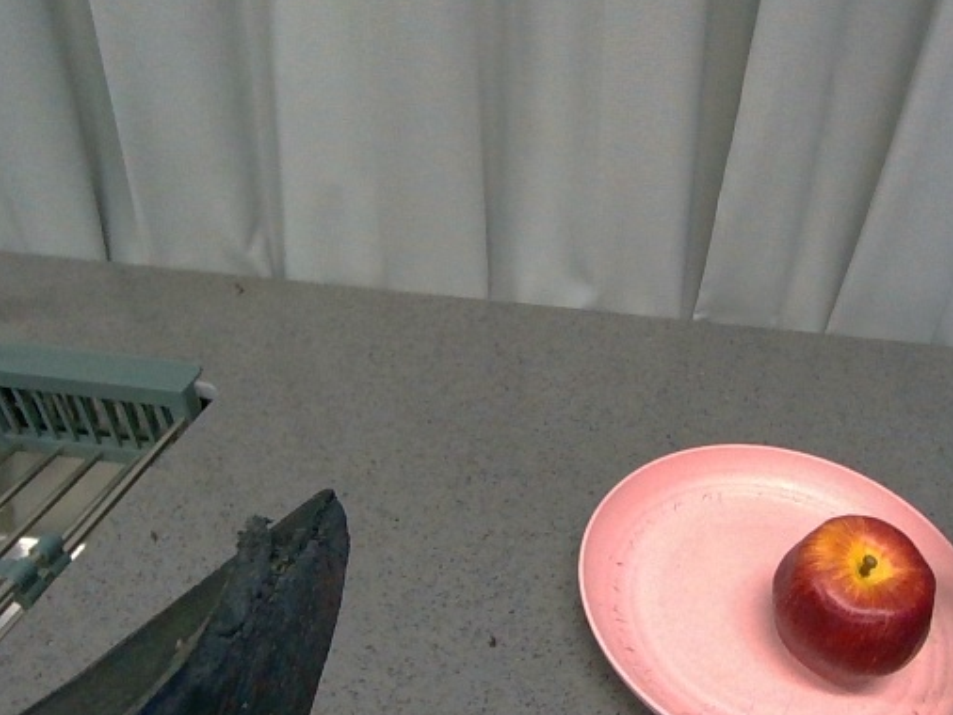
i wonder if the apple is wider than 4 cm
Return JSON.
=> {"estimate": true}
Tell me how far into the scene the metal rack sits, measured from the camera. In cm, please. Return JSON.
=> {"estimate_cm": 63.3}
